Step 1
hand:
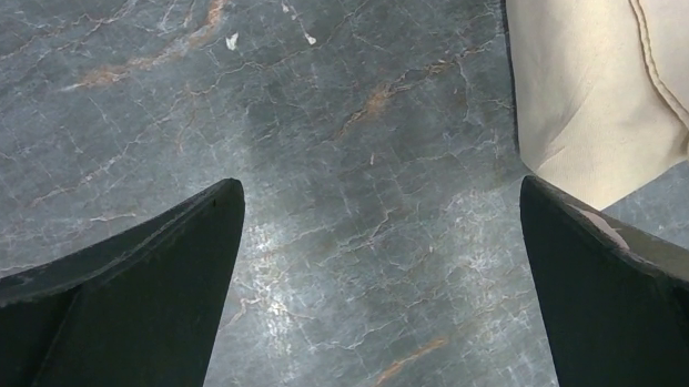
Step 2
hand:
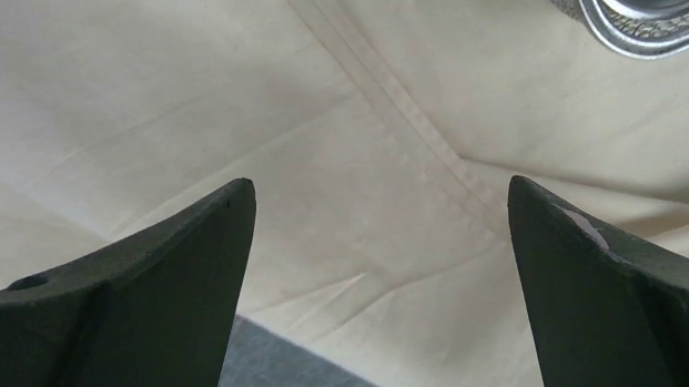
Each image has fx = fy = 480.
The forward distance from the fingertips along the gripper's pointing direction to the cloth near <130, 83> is 0.091 m.
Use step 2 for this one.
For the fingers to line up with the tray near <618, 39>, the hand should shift 0.081 m to the right.
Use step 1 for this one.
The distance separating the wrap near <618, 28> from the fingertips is 0.182 m.
